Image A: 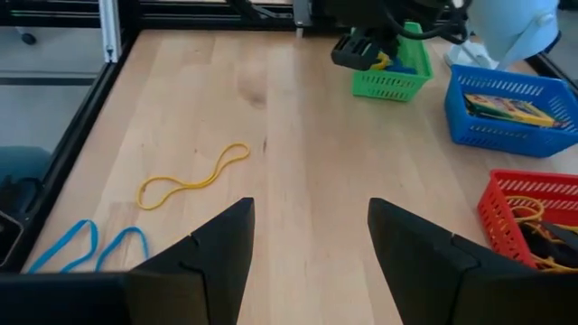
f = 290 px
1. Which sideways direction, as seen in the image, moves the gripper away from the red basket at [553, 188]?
left
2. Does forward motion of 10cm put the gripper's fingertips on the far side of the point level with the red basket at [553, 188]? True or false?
false
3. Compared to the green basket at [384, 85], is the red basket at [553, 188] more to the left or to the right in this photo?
right
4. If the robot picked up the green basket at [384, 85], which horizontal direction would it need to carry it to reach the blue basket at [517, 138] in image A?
right
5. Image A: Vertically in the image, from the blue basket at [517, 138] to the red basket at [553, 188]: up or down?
down
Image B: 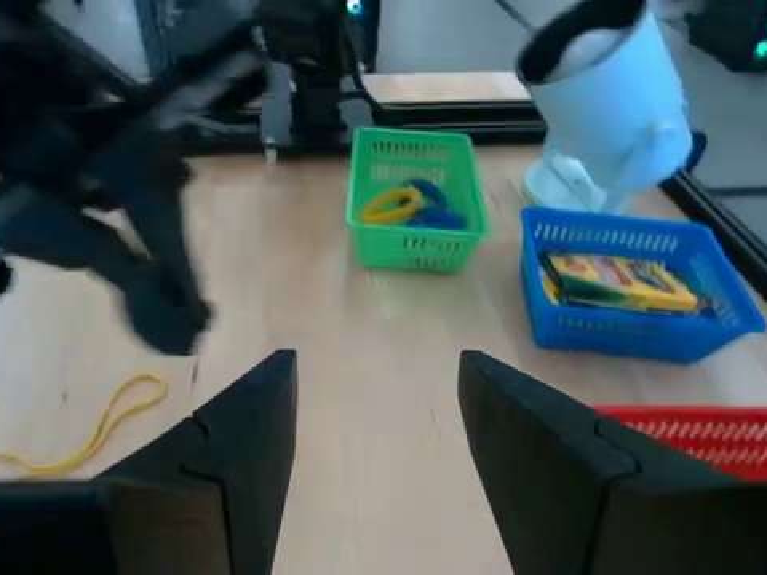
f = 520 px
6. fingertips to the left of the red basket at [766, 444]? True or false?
true
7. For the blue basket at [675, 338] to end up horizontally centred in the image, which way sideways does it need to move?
left
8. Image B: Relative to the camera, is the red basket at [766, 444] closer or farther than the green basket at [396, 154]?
closer
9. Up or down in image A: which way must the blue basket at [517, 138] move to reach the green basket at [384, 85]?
up
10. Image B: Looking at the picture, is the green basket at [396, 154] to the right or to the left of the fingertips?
right
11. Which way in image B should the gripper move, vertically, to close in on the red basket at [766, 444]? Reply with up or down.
down
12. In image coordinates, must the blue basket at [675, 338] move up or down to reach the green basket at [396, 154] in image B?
up
